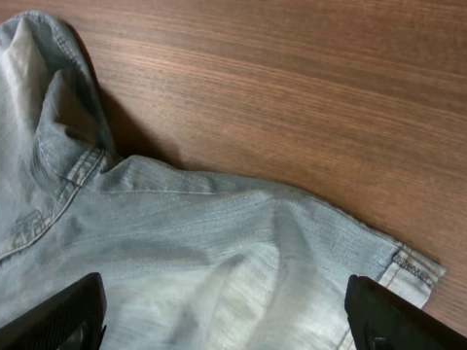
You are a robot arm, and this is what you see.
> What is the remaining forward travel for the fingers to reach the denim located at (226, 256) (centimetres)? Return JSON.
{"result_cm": 14.9}
